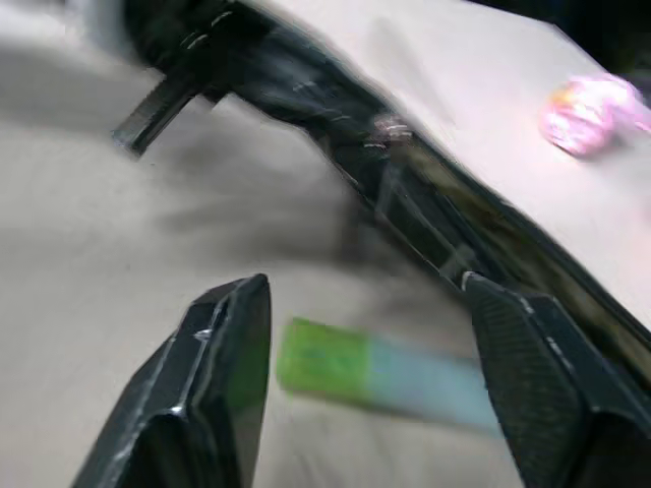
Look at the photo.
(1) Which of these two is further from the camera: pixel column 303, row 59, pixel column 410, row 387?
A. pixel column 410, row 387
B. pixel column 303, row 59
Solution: A
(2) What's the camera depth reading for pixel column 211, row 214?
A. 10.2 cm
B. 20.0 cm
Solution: B
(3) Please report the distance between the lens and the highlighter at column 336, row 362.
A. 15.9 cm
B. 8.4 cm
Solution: A
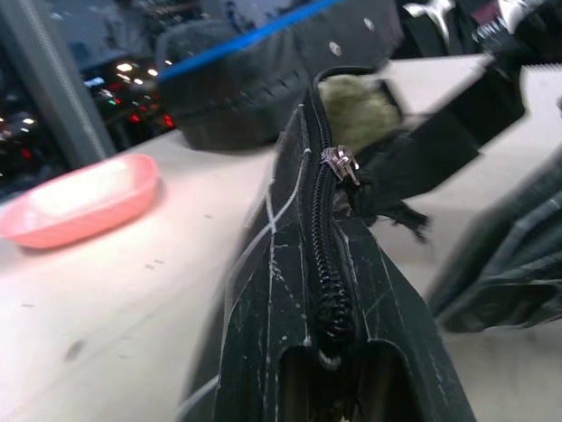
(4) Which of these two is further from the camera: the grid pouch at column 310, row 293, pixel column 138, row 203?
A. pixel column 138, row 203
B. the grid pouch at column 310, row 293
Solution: A
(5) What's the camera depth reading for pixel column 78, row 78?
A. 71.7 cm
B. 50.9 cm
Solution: A
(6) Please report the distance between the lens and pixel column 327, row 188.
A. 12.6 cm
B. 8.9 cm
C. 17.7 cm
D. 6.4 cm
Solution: B
